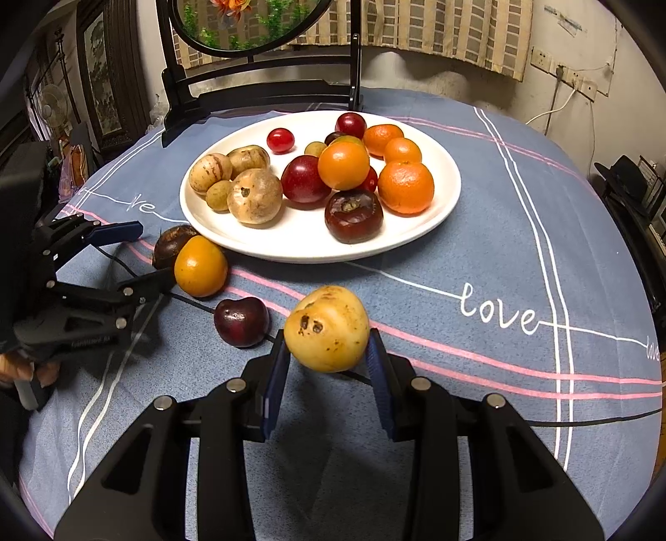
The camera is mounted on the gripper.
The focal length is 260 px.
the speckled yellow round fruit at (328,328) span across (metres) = 0.037
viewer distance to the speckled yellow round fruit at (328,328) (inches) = 3.9
